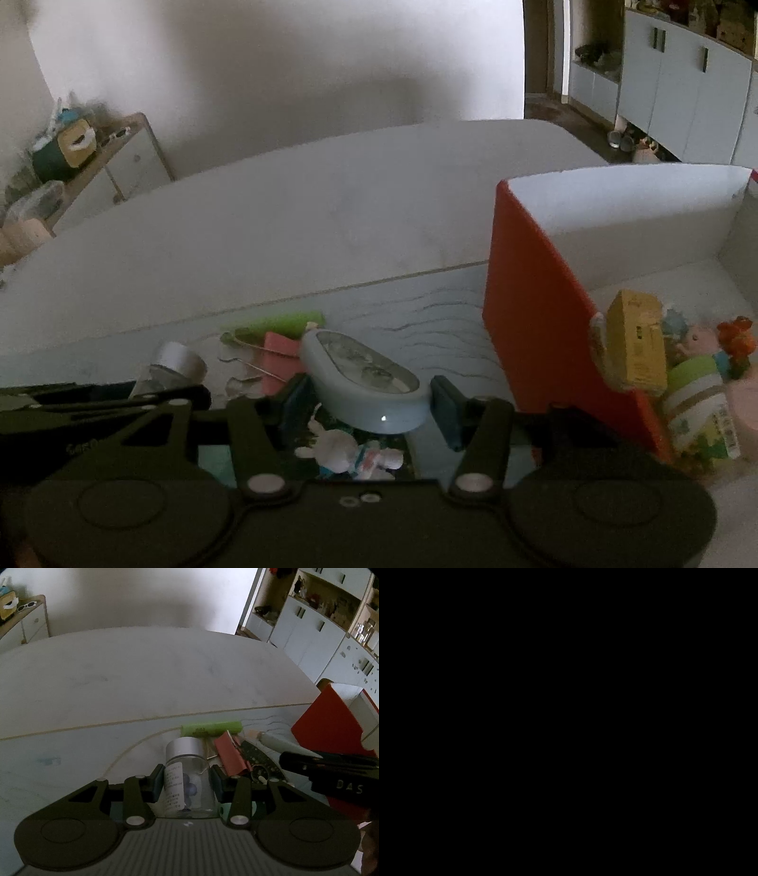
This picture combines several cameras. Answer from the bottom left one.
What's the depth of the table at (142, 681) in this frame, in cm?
Close to 24.3 cm.
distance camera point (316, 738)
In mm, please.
Maybe 216 mm.
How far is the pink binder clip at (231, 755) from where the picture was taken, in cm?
Depth: 19.0 cm.
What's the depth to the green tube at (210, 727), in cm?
About 21.0 cm.
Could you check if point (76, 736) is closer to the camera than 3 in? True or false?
false
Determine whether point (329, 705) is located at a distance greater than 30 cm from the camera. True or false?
false
